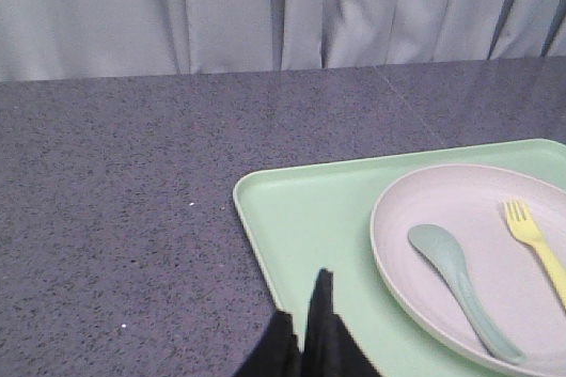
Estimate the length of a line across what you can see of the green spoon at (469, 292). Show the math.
True span ≈ 13.3 cm
Edge pixels: (421, 225), (520, 363)
Span in pixels = √((520 - 421)² + (363 - 225)²) = 170 px
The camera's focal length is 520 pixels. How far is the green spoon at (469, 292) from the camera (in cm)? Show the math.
Distance from the camera = focal length · true span / span in pixels = 520 · 13.3 / 170 = 40.7 cm
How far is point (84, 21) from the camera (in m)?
0.53
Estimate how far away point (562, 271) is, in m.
0.42
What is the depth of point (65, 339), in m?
0.34
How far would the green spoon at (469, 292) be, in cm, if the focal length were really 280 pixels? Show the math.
Distance from the camera = focal length · true span / span in pixels = 280 · 13.3 / 170 = 21.9 cm
